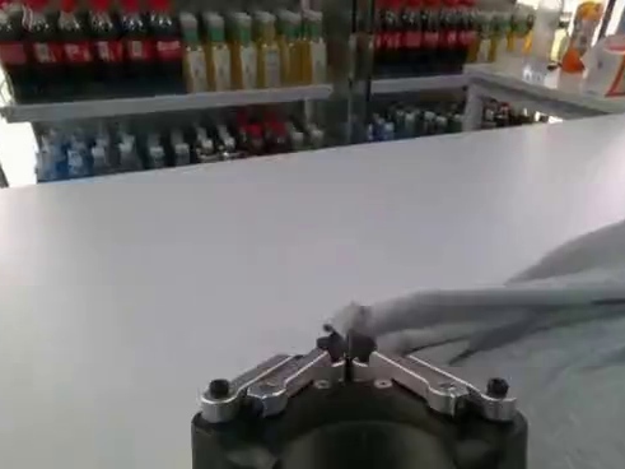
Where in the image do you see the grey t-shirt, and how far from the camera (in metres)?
(573, 298), 0.28 m
